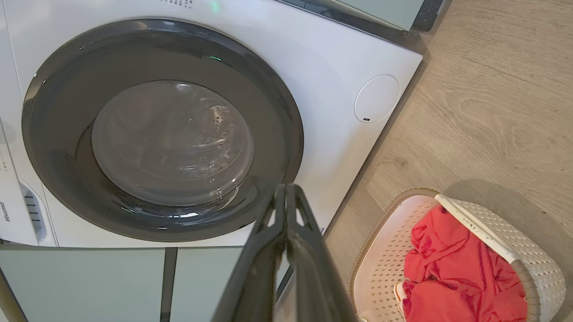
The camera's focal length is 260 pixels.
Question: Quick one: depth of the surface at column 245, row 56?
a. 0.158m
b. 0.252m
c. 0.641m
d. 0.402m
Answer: d

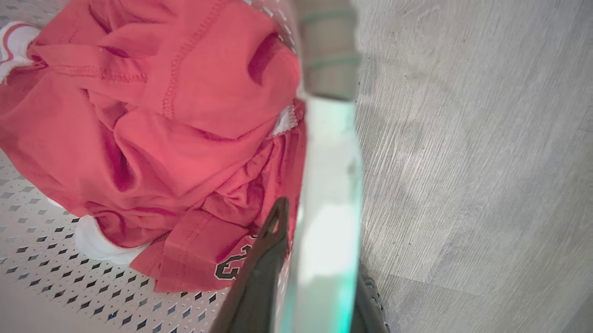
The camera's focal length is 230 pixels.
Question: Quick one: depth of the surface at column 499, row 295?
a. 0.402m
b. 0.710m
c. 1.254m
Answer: a

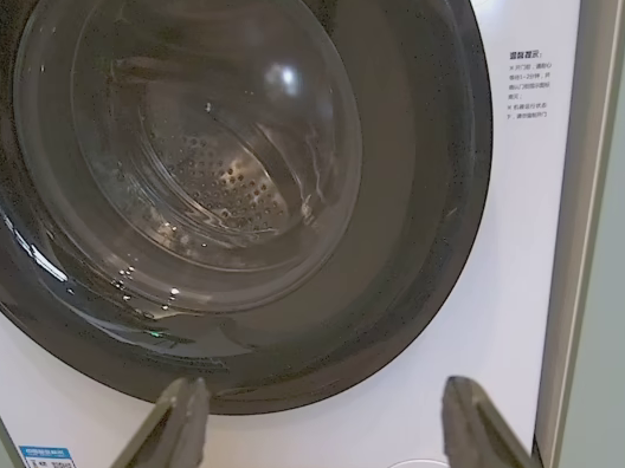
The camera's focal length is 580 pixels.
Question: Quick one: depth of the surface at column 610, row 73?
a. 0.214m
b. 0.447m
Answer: b

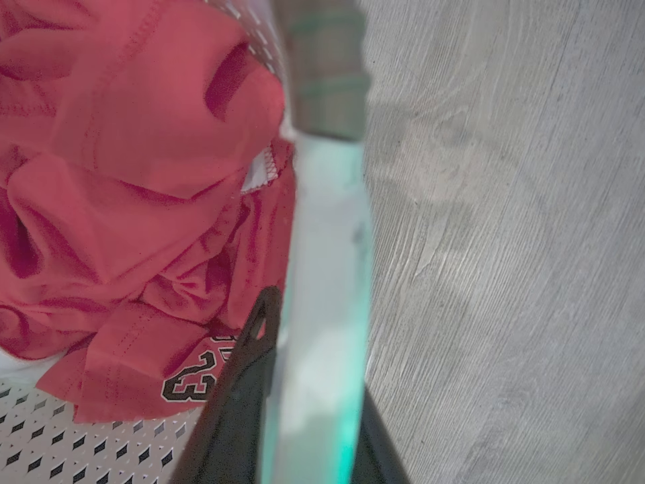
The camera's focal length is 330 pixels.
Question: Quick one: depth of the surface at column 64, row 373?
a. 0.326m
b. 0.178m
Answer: b

